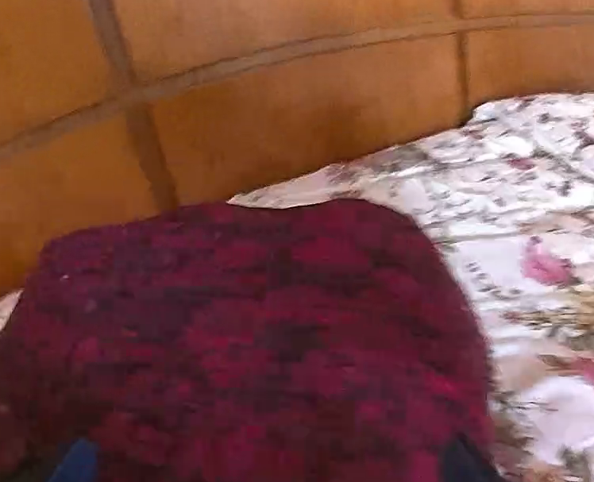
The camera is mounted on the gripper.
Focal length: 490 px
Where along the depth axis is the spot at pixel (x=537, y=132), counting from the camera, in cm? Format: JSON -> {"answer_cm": 52.2}
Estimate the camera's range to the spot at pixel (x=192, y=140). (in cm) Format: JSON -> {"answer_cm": 52.2}
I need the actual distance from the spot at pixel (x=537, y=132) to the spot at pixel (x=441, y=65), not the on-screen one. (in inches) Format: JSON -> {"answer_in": 6.4}
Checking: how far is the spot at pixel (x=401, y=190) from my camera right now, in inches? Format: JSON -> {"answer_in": 17.7}
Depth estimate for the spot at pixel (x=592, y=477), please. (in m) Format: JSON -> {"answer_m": 0.180}
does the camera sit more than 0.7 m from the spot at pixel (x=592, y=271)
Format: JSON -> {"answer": false}
